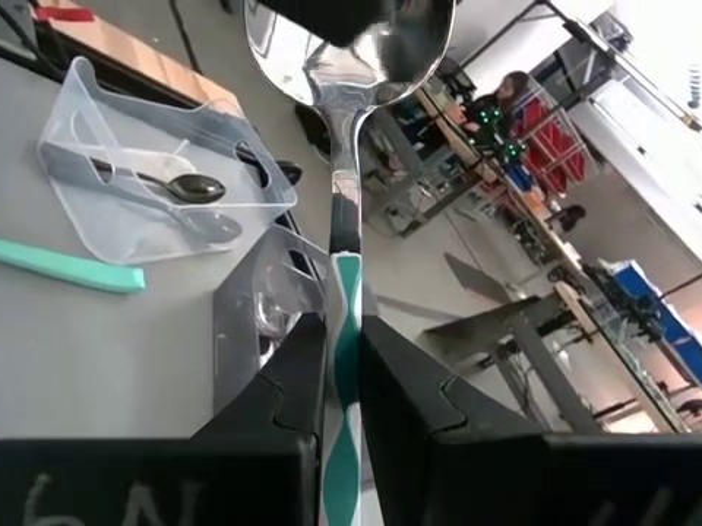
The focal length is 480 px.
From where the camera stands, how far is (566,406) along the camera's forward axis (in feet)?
8.56

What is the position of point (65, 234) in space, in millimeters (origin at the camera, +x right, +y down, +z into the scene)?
(-204, -20, 320)

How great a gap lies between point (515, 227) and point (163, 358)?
6651mm

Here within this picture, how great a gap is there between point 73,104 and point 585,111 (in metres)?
5.95

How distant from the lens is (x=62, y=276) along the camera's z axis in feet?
0.96

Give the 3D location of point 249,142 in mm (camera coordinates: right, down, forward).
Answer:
(-110, -130, 502)

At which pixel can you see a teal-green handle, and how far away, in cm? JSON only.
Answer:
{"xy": [345, 316], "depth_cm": 10.2}

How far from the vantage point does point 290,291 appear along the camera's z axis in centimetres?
48.7

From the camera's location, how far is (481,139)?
11.405ft

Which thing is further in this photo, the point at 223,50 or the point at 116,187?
the point at 223,50

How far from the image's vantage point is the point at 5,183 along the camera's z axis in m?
0.30

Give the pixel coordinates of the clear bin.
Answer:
[155, 161]

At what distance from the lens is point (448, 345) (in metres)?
3.11

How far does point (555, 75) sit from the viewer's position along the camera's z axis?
5030mm

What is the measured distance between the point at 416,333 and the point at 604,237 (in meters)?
3.16

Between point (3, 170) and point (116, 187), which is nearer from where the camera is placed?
point (3, 170)

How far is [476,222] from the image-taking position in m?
6.24

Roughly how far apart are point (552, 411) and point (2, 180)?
3.27 m

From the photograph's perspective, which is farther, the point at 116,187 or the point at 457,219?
the point at 457,219
